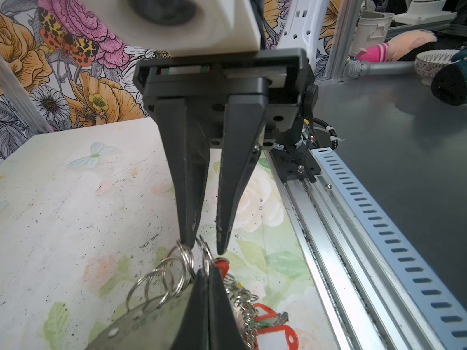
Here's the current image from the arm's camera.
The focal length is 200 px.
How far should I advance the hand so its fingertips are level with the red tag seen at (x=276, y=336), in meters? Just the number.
0.045
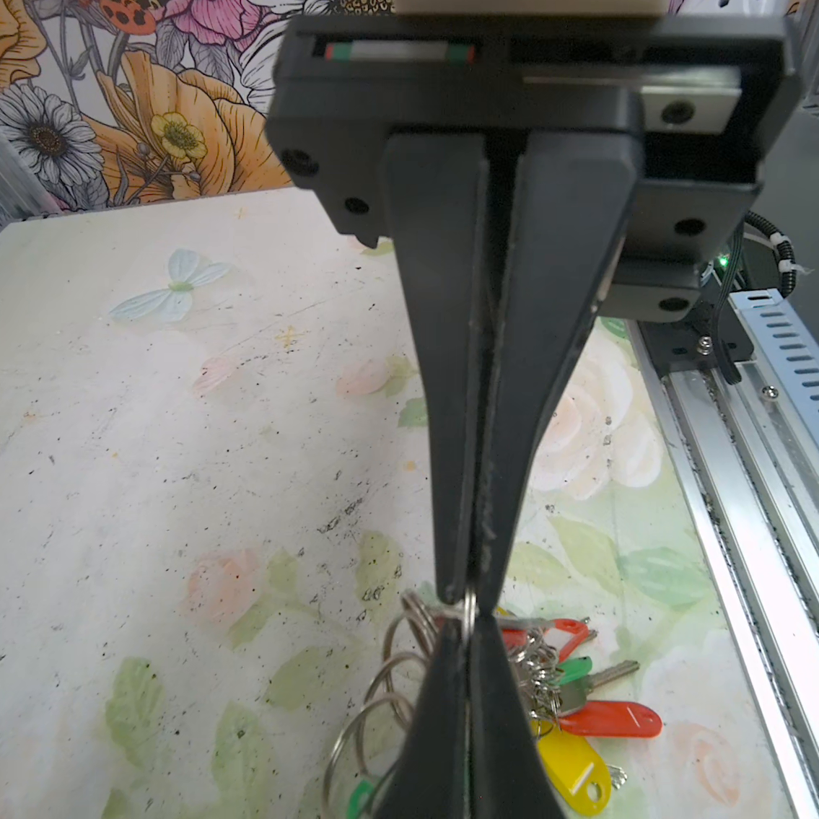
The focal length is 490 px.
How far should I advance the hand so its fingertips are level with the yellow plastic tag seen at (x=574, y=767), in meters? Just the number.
0.058
